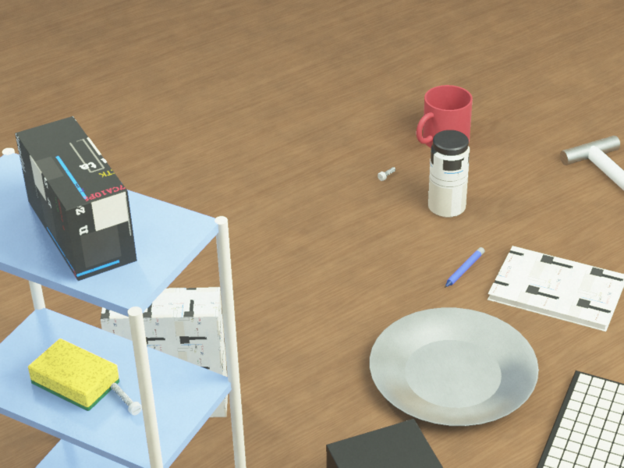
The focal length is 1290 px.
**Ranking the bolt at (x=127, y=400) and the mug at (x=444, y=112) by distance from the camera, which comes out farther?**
The mug.

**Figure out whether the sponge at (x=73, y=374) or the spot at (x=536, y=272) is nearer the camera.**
The sponge at (x=73, y=374).

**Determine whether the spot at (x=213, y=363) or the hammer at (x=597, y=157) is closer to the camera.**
The spot at (x=213, y=363).

